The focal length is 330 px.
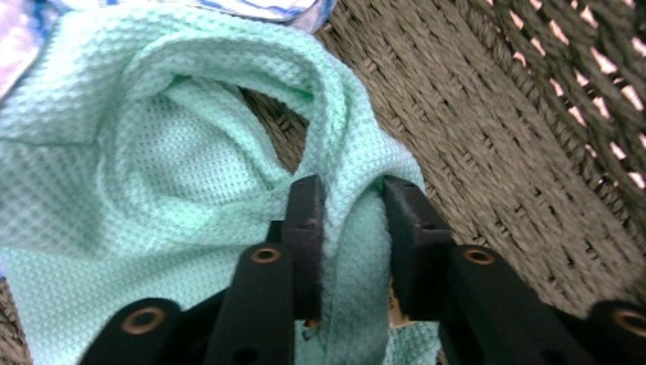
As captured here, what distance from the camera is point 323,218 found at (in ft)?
0.28

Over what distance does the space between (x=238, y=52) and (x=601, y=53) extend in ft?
0.33

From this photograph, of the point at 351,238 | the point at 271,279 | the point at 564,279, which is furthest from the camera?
the point at 564,279

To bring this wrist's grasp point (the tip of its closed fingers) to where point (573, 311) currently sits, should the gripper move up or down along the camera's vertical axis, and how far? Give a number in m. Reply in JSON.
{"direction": "down", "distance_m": 0.040}

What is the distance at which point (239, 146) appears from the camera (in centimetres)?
10.4

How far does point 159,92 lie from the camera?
0.10 m

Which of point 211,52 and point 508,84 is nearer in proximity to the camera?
point 211,52

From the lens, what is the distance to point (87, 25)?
3.31 inches

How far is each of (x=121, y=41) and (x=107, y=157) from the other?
0.108ft

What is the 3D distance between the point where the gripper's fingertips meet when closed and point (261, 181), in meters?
0.03

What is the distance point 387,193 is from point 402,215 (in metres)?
0.01

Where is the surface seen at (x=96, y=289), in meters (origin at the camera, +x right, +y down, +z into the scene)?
(-0.067, 0.032, 0.097)

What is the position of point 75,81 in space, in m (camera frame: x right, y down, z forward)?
(-0.063, -0.026, 0.084)

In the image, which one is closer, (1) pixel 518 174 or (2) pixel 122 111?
(2) pixel 122 111

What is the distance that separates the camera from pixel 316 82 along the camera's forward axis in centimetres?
9.4

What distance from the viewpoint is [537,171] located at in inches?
4.86

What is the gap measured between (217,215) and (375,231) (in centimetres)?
4.7

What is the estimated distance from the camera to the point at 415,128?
12.6 centimetres

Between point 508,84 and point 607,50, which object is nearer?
point 607,50

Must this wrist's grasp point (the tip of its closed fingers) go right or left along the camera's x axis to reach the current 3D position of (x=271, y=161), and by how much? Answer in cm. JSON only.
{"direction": "left", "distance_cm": 2.5}

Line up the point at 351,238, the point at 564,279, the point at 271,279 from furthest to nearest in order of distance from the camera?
the point at 564,279
the point at 351,238
the point at 271,279

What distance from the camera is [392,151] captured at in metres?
0.09

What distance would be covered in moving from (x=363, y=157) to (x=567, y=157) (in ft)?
0.29

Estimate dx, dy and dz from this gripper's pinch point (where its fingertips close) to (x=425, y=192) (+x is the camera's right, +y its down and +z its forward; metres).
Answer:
(0.029, -0.004, 0.010)

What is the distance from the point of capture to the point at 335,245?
8.3 cm

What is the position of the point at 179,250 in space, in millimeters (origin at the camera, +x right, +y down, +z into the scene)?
(-44, 20, 100)

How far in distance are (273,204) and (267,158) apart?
14 mm
